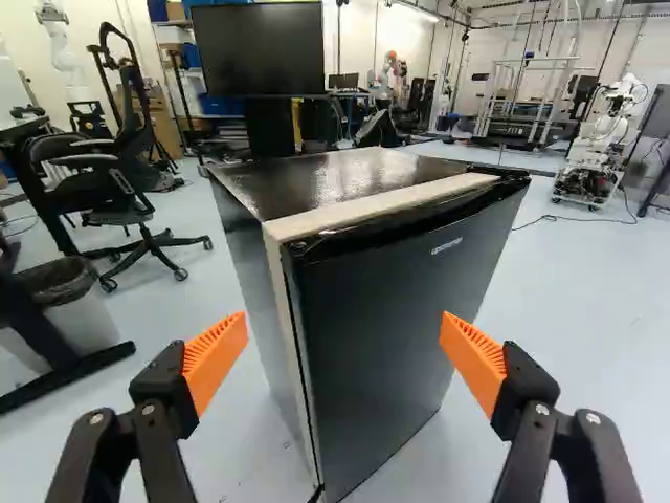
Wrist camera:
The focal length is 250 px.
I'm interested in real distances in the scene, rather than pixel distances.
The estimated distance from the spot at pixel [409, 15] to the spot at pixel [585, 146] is 641.6cm.
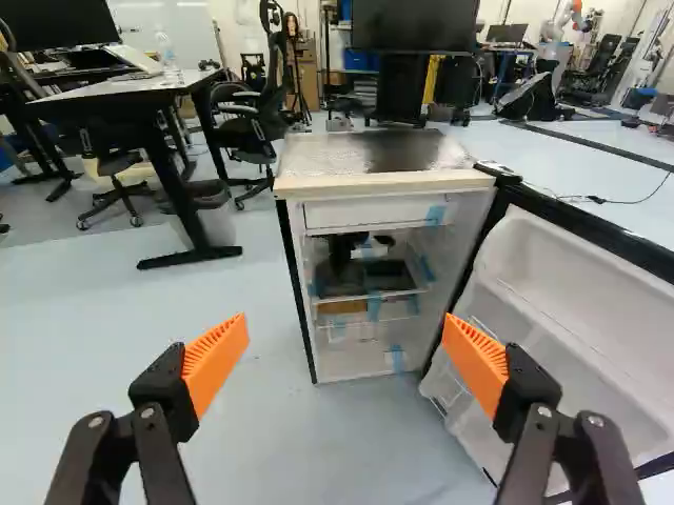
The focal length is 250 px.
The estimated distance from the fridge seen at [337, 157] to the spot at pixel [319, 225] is 16.8cm.
